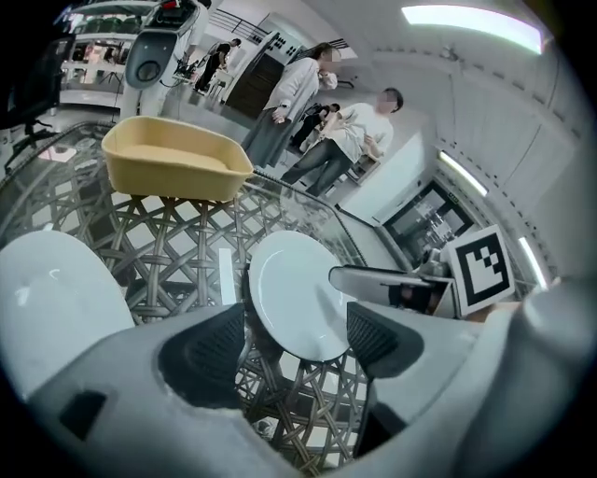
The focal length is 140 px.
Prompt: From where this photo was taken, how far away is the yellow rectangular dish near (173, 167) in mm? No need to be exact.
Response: 92

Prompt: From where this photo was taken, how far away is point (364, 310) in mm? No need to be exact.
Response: 71

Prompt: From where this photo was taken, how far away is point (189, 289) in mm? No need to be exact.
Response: 94

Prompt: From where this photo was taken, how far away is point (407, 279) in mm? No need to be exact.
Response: 107

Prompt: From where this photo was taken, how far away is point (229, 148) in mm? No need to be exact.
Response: 187

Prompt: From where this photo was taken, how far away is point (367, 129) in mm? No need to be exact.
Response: 967

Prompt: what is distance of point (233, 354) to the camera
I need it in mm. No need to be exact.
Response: 62

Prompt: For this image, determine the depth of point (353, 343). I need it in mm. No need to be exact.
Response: 75

